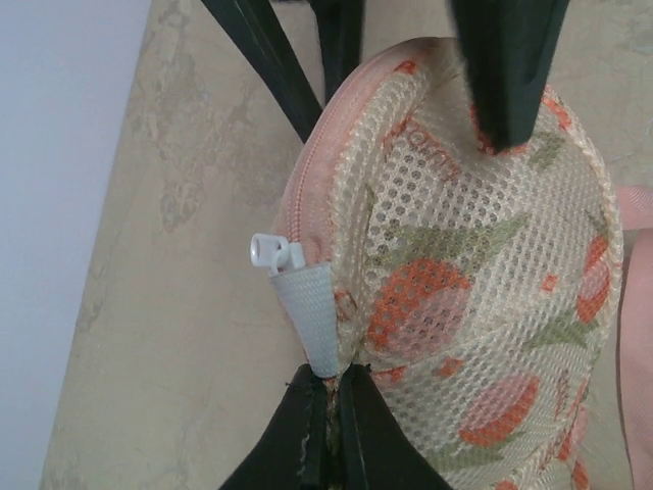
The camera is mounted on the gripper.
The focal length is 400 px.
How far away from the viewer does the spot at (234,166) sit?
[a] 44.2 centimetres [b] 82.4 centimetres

a

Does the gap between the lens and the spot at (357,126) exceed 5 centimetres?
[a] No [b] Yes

b

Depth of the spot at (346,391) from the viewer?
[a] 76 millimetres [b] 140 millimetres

a

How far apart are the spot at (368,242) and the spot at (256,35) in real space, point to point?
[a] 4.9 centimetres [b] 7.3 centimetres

b

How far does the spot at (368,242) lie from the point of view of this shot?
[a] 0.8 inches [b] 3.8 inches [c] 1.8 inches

b

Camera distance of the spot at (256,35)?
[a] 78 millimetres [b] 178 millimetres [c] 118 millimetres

c

